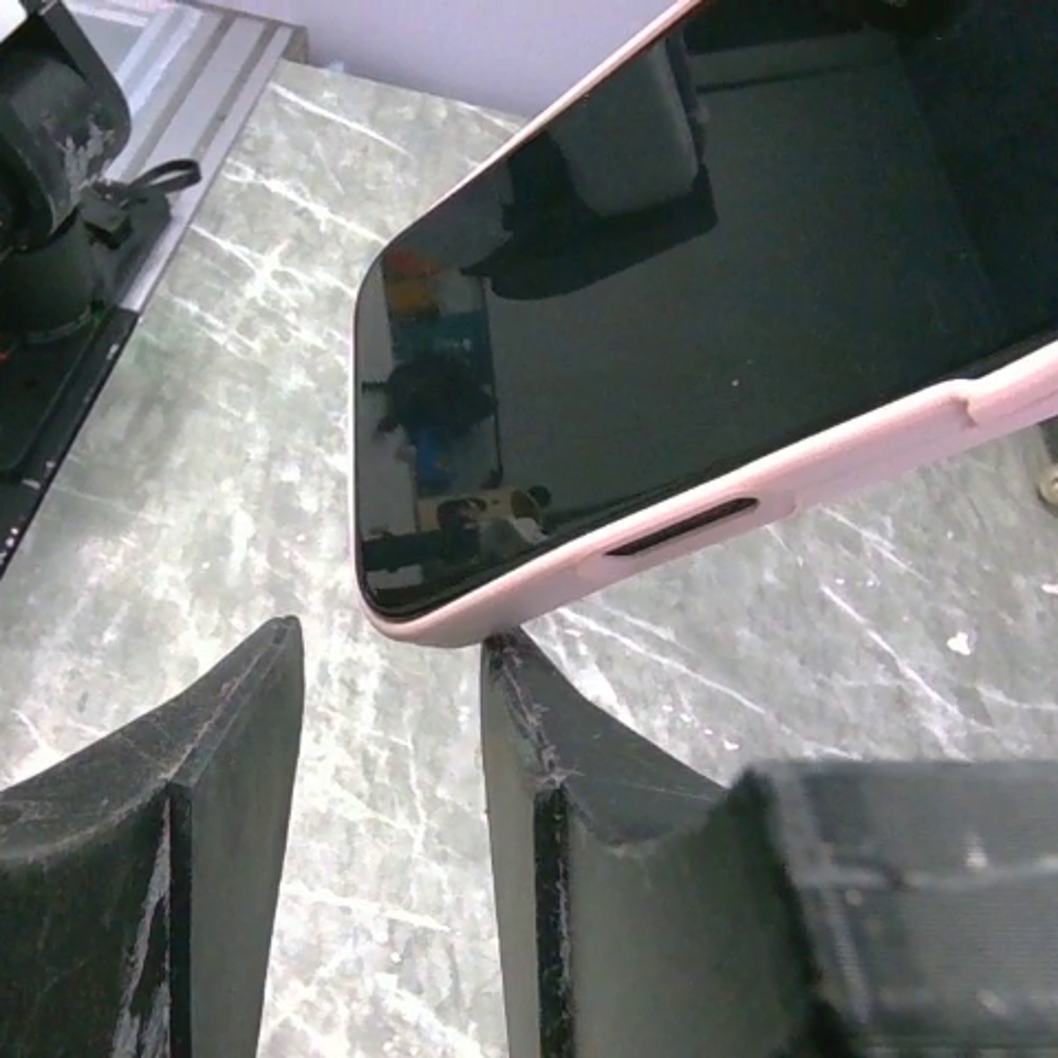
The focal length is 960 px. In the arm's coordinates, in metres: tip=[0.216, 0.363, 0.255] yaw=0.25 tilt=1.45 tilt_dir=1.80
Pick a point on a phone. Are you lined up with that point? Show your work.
Phone: at (876, 221)
Where the gripper would land if lowered vertically: (392, 644)
Gap right in the picture ≈ 0.043 m
Gap up in the picture ≈ 0.016 m
Picture right, in the arm's axes = (cos(yaw), sin(yaw)) = (cos(0.25), sin(0.25)) = (0.969, 0.247)
Picture up, in the arm's axes = (-sin(yaw), cos(yaw)) = (-0.247, 0.969)
Move = gap right × picture right + gap up × picture up = 0.043 × (0.969, 0.247) + 0.016 × (-0.247, 0.969) = (0.038, 0.026) m
Goal = tip + move = (0.216, 0.363) + (0.038, 0.026) = (0.254, 0.389) m
Distance to move = √(0.038² + 0.026²) = 0.046 m
Lined up (within 0.02 m)? 0.046 ≥ 0.02, so no
